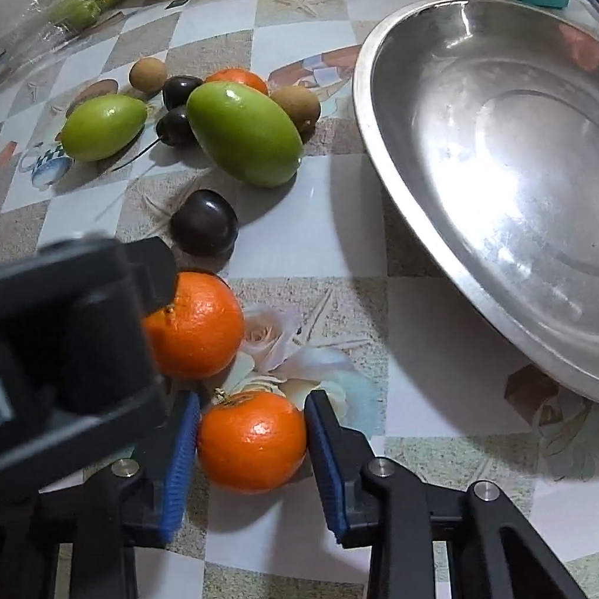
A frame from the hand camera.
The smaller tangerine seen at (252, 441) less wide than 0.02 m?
no
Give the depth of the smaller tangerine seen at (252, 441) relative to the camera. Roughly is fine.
4 in
